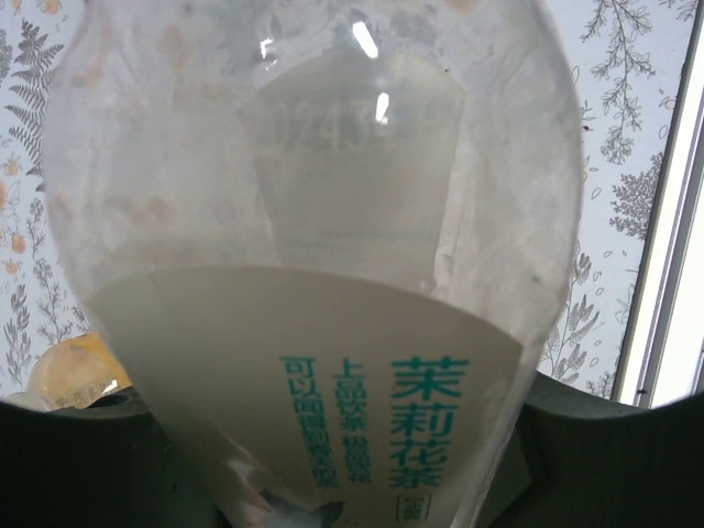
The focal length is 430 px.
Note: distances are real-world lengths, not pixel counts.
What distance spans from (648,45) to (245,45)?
0.804 feet

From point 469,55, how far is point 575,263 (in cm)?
15.2

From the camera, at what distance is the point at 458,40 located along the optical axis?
0.27 meters

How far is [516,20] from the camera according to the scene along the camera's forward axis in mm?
276

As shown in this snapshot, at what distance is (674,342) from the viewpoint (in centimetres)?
27.3

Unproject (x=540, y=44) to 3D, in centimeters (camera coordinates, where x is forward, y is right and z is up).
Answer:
(27.6, 12.5, 14.3)

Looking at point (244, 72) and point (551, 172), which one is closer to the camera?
point (244, 72)

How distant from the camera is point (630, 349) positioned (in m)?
0.28

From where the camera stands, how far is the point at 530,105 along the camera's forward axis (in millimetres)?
281

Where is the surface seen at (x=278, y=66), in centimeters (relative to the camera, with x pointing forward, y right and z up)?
(24.9, -4.0, 11.5)

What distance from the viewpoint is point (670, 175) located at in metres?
0.27

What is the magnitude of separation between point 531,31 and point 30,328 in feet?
1.69

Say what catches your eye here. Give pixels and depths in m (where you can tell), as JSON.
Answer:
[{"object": "amber bottle", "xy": [68, 372], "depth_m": 0.184}, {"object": "slim clear bottle", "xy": [319, 198]}]

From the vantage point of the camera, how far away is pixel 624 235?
0.904ft

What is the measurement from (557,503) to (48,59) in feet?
1.65

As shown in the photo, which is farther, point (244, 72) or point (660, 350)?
point (660, 350)

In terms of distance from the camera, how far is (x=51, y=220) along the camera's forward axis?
410mm

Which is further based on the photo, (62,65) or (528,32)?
(62,65)
